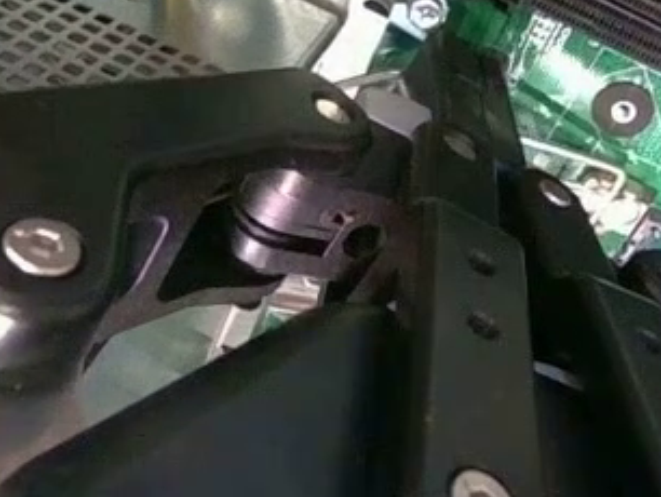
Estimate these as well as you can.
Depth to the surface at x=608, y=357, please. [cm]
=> The surface at x=608, y=357 sits 8.9 cm from the camera.
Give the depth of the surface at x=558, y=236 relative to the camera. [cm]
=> From the viewpoint of this photo, the surface at x=558, y=236 is 11.4 cm away.
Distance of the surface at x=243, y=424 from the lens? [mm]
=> The z-distance from the camera to the surface at x=243, y=424 is 73 mm.
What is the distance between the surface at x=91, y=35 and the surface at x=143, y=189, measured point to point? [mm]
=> The distance separating the surface at x=91, y=35 and the surface at x=143, y=189 is roughly 66 mm.
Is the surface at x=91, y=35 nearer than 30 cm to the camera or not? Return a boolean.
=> True
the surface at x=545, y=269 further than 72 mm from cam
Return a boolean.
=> True
